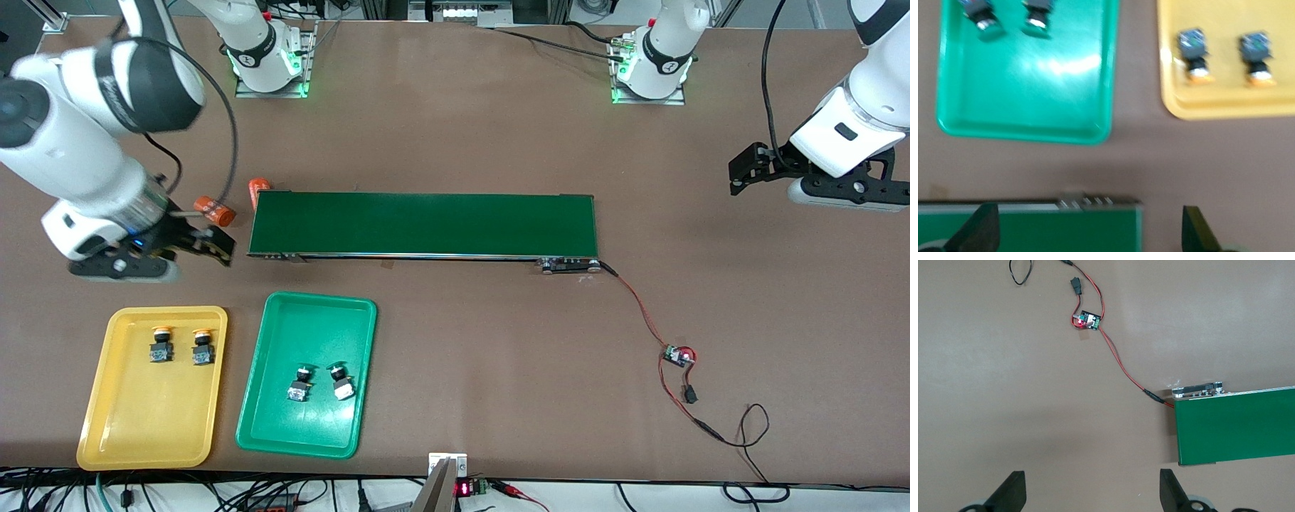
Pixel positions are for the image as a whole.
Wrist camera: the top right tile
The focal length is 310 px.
Along the approach axis only, how far from the fingertips to the long dark-green conveyor belt at x=1014, y=248 in cm? Format: JSON
=> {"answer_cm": 23.3}
Please report the left/right offset of the long dark-green conveyor belt at x=1014, y=248 from the gripper. Give it in cm. Format: JSON Positive means right.
=> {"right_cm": -11.9}
How far vertically does the long dark-green conveyor belt at x=1014, y=248 sit from the gripper's forward line, in the gripper's own frame in cm? Format: JSON Positive means down.
=> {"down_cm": 16.6}
